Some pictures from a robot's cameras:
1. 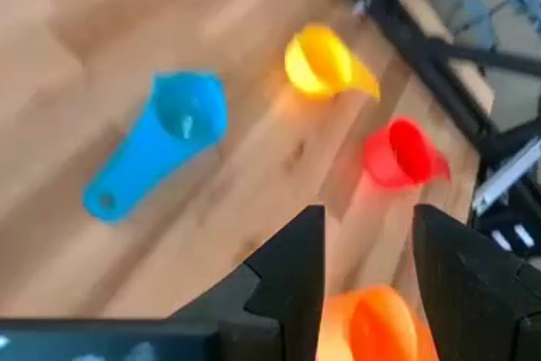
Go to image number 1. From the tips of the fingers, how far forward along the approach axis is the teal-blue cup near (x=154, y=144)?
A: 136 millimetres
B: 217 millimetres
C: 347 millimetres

B

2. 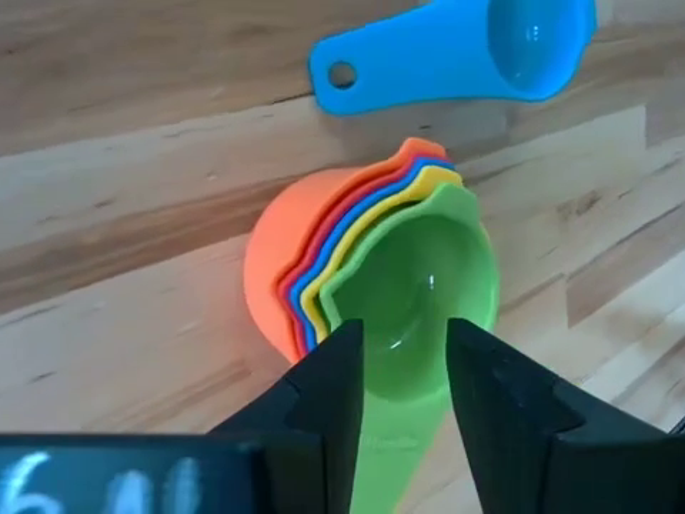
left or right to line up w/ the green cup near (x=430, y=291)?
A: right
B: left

A

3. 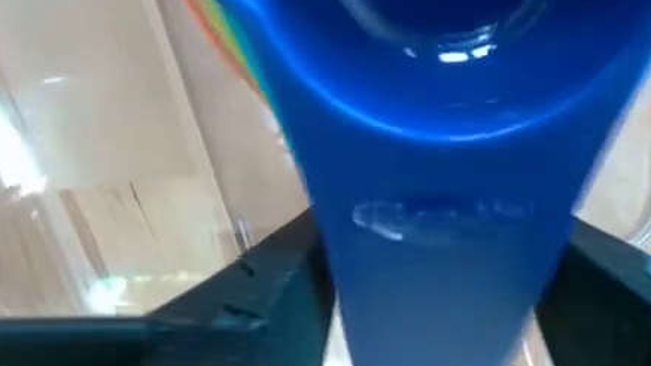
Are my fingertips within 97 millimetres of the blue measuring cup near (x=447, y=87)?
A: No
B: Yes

B

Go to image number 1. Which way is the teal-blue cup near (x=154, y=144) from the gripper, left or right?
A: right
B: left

B

